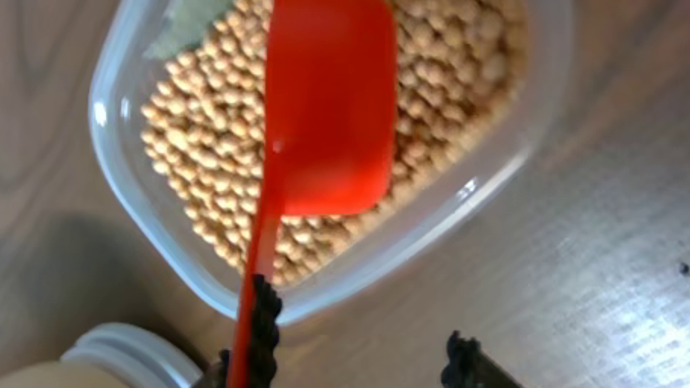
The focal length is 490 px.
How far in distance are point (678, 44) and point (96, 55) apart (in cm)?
27.2

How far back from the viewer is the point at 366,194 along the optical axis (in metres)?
0.136

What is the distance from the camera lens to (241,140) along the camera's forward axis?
7.24 inches

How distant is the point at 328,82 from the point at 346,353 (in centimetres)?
17.5

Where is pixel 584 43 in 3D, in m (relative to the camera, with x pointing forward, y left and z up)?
(0.170, -0.080, 0.051)

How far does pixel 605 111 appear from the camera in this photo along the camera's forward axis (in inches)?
6.82

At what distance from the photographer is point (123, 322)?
13.69 inches

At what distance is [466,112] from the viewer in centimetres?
14.8

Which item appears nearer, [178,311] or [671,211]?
[671,211]

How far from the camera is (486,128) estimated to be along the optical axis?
138 mm

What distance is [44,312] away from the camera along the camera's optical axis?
396mm

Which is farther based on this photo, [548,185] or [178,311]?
[178,311]

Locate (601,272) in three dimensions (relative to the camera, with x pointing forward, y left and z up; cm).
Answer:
(19.0, -9.8, -3.0)

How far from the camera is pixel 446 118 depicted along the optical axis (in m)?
0.152

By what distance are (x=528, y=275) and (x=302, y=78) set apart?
13.1cm

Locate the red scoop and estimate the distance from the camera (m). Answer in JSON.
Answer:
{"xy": [334, 99], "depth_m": 0.129}

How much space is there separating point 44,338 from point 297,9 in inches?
16.27

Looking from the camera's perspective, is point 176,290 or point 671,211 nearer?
point 671,211
